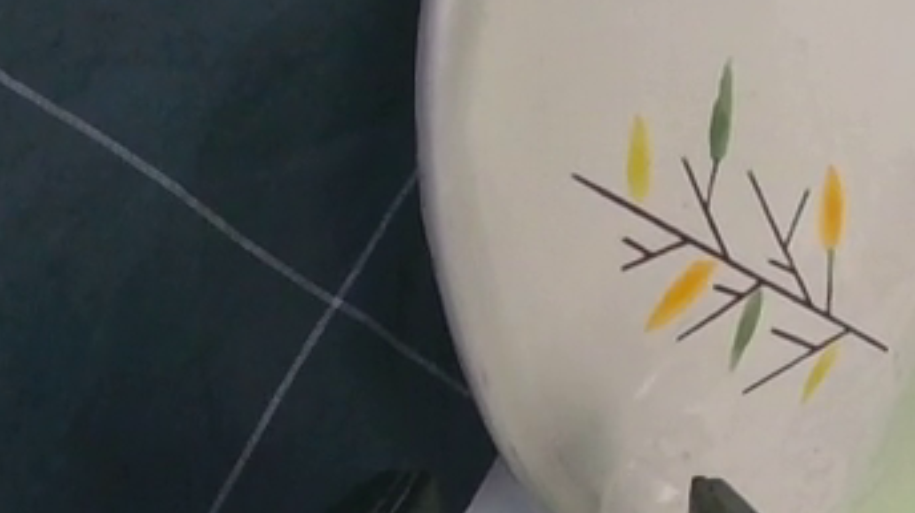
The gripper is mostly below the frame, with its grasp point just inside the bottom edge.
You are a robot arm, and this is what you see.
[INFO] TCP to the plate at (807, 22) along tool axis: 0.07 meters
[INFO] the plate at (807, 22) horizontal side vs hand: right
